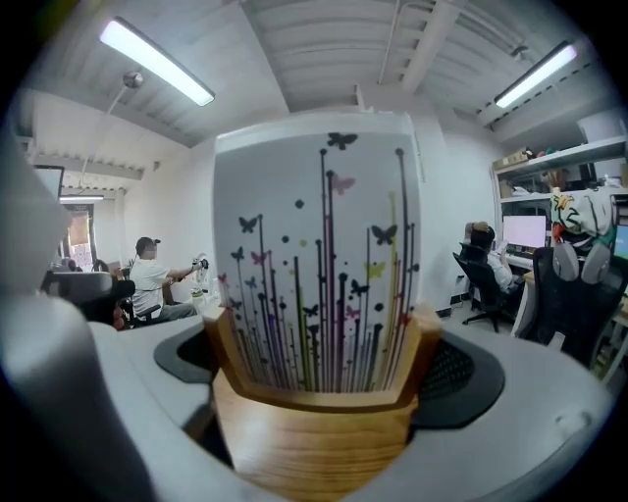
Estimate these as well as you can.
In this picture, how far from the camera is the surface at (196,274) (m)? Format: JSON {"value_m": 1.753}
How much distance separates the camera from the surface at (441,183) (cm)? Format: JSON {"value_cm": 122.8}
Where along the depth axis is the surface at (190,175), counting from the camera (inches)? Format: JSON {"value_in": 67.4}
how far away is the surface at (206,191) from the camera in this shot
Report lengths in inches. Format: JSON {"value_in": 67.0}
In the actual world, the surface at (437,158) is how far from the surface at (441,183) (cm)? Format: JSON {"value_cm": 29.2}
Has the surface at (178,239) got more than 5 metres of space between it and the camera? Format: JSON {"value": false}
